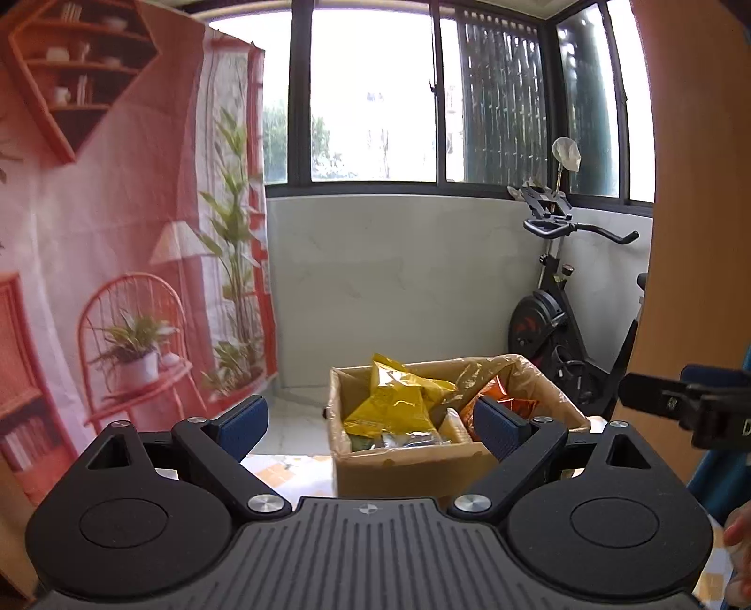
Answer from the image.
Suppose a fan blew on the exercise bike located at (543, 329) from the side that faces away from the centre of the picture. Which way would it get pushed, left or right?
left
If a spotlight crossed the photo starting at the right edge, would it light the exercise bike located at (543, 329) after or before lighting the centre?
before
